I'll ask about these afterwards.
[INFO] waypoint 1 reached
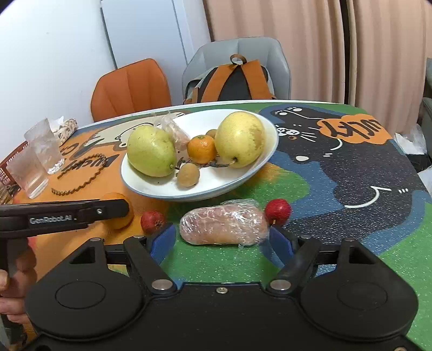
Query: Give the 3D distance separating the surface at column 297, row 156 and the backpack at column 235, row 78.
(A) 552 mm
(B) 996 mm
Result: (A) 552 mm
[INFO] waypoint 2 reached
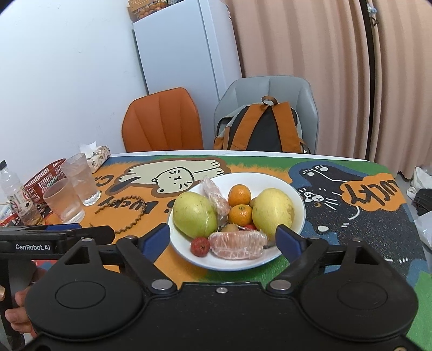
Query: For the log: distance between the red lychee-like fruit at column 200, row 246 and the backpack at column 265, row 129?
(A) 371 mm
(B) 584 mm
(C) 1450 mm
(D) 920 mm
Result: (B) 584 mm
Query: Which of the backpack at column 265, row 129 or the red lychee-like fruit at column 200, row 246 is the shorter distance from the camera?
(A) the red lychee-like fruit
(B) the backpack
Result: (A) the red lychee-like fruit
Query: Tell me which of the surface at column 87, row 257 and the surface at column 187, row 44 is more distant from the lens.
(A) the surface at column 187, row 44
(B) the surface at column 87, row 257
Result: (A) the surface at column 187, row 44
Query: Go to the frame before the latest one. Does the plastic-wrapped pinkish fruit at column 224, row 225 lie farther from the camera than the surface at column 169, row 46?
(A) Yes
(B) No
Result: (B) No
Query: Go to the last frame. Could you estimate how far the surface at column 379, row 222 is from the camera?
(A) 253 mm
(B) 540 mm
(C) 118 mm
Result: (A) 253 mm
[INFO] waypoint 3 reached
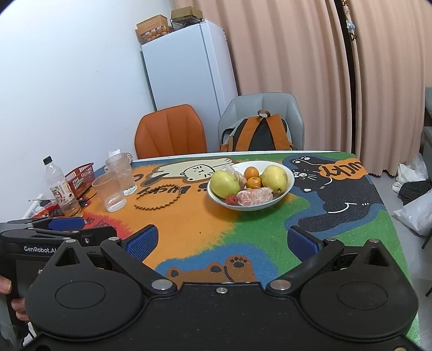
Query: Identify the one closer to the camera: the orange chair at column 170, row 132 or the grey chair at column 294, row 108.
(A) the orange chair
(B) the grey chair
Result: (B) the grey chair
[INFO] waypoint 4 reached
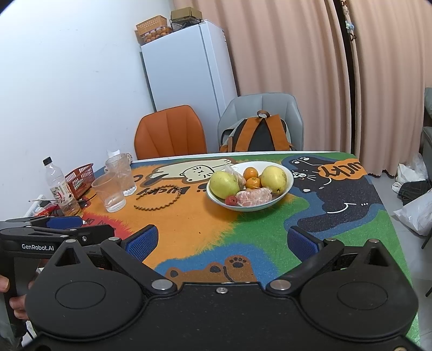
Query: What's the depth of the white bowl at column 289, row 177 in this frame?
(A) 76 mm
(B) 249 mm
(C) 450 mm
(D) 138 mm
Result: (C) 450 mm
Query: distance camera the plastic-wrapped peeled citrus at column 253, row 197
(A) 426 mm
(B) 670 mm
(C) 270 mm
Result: (A) 426 mm
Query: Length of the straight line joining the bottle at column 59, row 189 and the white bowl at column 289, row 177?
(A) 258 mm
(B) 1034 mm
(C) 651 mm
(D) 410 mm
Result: (C) 651 mm
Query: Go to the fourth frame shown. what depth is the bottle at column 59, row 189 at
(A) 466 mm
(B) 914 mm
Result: (A) 466 mm
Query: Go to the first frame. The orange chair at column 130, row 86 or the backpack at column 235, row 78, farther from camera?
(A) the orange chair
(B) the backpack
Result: (A) the orange chair
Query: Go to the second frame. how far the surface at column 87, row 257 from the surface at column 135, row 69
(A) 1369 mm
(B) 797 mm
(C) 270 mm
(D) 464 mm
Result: (A) 1369 mm
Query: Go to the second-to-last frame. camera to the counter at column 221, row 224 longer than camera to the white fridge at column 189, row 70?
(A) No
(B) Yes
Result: (A) No
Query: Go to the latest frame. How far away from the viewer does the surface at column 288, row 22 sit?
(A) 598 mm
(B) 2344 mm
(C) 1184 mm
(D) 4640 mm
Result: (C) 1184 mm
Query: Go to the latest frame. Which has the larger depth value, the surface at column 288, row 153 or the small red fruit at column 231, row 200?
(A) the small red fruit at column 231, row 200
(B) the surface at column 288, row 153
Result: (B) the surface at column 288, row 153
